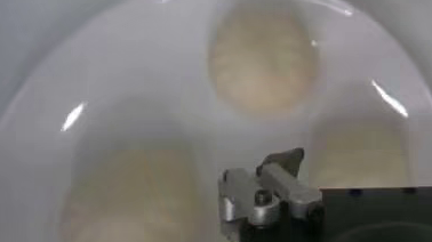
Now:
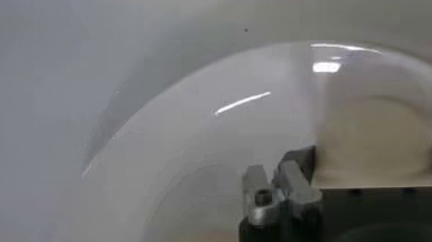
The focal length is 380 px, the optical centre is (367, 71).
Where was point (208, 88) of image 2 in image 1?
[109, 31]
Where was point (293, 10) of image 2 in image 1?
out of view
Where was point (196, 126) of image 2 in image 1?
[103, 65]
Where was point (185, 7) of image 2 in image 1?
out of view
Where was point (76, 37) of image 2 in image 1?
out of view
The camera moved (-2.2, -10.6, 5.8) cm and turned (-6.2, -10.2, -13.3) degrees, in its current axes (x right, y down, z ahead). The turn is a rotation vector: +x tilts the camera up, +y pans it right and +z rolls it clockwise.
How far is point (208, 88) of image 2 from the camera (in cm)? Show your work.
In image 1: (109, 31)
Lens distortion: small
With the camera's turn undone = (109, 31) rotated by (6.2, 10.2, 13.3) degrees = (212, -52)
Disparity in y = -52 - 88 = -140 px
Pixels from centre = -52 - 71 = -123 px
Depth = (focal length * move down - pixels from centre * move ahead) / disparity = (380 * (-10.6) - (-123) * 5.8) / (-140) = (-4028 - (-713.4)) / (-140) = -3314.6 / (-140) = 23.7 cm
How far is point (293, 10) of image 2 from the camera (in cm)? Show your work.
In image 1: out of view, so can't triangulate
Estimated depth ~ 26.6 cm
